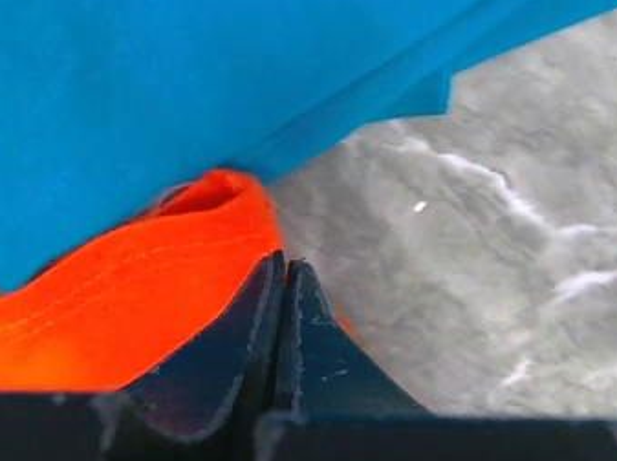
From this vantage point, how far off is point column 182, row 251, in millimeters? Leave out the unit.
159
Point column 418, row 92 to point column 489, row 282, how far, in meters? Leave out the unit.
0.061
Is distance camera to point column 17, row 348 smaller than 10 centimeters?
No
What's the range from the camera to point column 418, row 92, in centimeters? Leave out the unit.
16.8
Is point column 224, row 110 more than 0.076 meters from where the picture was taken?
Yes
